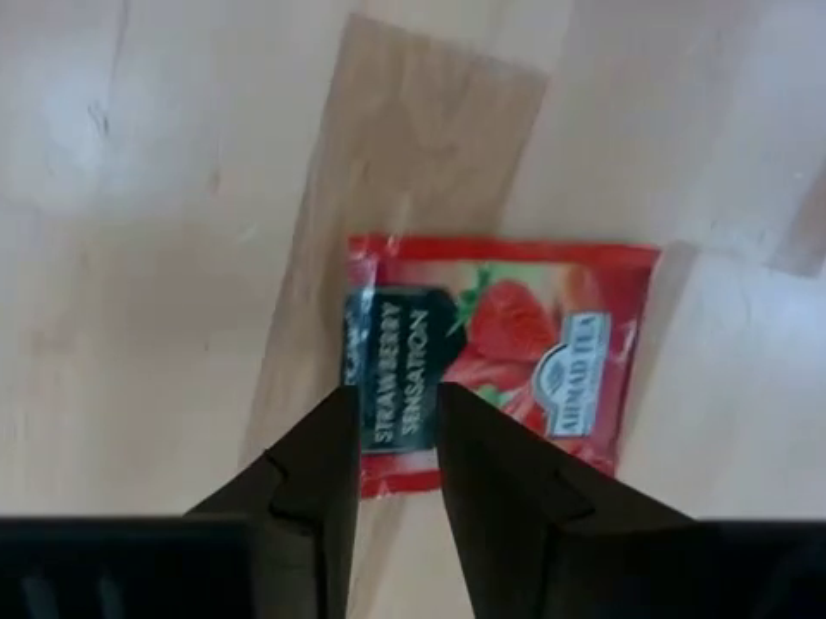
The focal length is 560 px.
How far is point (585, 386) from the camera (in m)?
0.144
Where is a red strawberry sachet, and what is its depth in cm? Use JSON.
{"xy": [503, 317], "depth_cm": 13.5}
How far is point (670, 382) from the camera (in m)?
0.149
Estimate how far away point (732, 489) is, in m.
0.162
